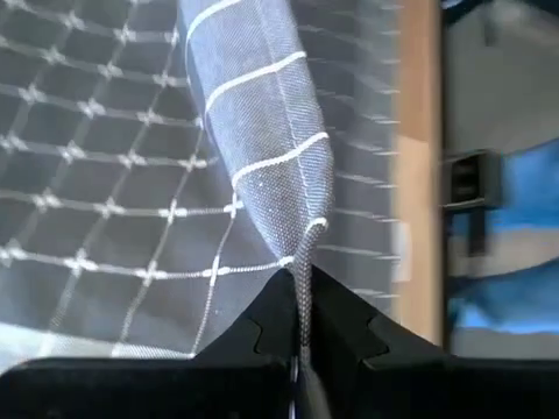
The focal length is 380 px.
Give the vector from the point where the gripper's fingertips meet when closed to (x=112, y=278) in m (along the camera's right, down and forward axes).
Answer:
(-0.109, 0.023, 0.119)

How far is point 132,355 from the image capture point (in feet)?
0.733

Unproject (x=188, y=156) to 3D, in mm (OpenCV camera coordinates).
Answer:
(-64, -37, 263)

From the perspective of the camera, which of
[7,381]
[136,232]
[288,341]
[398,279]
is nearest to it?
[7,381]

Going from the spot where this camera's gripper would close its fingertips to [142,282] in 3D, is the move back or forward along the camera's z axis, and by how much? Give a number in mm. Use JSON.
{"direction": "forward", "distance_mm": 125}

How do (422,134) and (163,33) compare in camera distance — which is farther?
(422,134)

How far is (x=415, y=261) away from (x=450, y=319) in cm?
6.1

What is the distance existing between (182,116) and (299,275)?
208 millimetres

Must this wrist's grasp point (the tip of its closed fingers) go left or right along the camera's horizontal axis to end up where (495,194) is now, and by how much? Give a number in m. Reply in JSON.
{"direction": "right", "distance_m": 0.170}

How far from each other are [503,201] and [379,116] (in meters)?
0.127

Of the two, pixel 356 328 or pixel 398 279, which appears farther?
pixel 398 279

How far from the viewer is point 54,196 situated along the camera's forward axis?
0.225 m

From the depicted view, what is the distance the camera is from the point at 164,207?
250 mm

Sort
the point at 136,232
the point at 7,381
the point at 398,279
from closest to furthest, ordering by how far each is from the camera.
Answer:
1. the point at 7,381
2. the point at 136,232
3. the point at 398,279

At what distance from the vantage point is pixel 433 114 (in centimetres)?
37.3

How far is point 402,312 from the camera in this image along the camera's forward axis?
315 mm

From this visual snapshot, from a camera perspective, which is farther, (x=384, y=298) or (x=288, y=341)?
(x=384, y=298)

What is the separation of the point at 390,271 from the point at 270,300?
0.844ft

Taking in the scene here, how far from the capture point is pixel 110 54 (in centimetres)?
25.7

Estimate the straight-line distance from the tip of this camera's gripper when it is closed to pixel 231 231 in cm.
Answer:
15.9

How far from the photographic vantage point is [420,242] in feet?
1.105

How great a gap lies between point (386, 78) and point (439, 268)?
0.591 feet

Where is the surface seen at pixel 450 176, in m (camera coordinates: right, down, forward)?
(0.150, -0.029, 0.338)

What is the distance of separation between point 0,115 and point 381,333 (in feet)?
0.844

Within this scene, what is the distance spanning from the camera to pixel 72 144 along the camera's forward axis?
9.26 inches

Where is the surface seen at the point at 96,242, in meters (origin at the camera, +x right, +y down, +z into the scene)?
(-0.114, 0.021, 0.229)

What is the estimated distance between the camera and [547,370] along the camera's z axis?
0.116 feet
